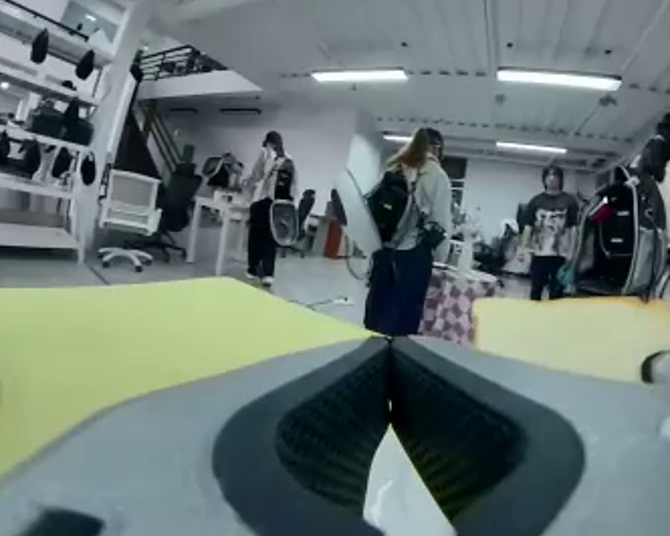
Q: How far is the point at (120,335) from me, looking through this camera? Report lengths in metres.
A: 0.306
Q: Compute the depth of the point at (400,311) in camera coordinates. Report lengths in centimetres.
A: 158.1
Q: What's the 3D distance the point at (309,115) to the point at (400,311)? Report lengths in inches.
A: 167.4
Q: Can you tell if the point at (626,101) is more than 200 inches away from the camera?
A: No
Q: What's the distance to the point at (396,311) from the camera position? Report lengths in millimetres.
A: 1584
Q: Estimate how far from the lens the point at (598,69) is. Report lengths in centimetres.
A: 206.7
